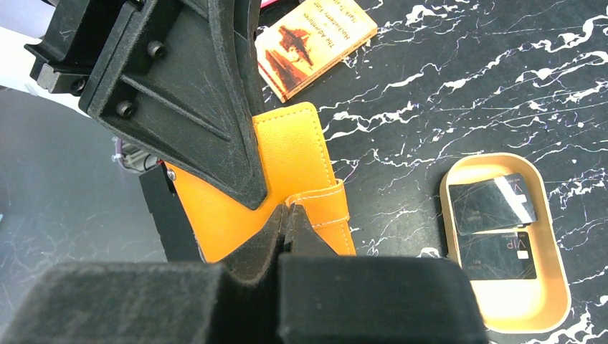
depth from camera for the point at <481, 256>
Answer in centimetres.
36.4 centimetres.

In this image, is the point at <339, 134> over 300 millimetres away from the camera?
Yes.

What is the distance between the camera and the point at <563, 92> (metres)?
0.396 metres.

